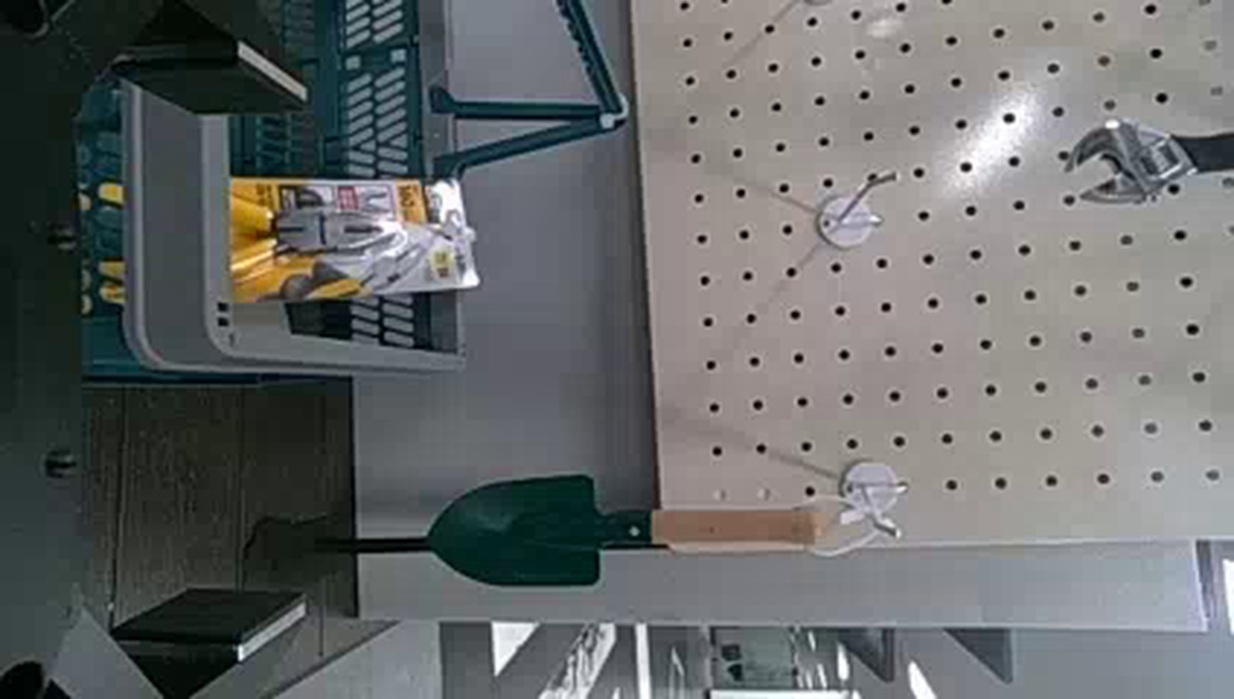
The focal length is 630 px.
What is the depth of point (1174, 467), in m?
0.37
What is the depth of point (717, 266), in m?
0.43
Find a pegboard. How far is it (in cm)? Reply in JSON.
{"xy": [990, 350], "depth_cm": 39.4}
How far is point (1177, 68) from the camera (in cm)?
38.6
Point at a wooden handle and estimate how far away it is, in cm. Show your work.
Position in the image: (679, 528)
Edges: (653, 528), (828, 528)
Apparent size = 828 - 653 = 175 px
True size ≈ 9.0 cm
Depth = focal length * true size / apparent size = 630 * 9.0 / 175 = 32.4 cm
